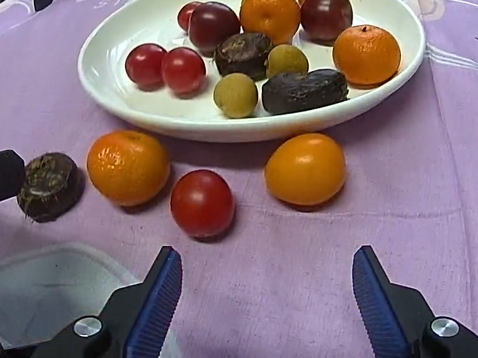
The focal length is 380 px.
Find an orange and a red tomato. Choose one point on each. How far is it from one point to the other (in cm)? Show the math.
Orange: pixel (128, 165), depth ~ 17.2 cm
Red tomato: pixel (203, 204), depth ~ 16.5 cm
Difference in the image plane ~ 4.2 cm
Depth difference = 17.2 - 16.5 = 0.7 cm
Straight-line distance = sqrt(difference in the image plane**2 + depth difference**2) = sqrt(4.2**2 + 0.7**2) = 4.3 cm
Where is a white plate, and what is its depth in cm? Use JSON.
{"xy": [149, 19], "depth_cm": 32.0}
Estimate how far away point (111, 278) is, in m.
0.162
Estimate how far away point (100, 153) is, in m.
0.176
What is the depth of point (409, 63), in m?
0.221
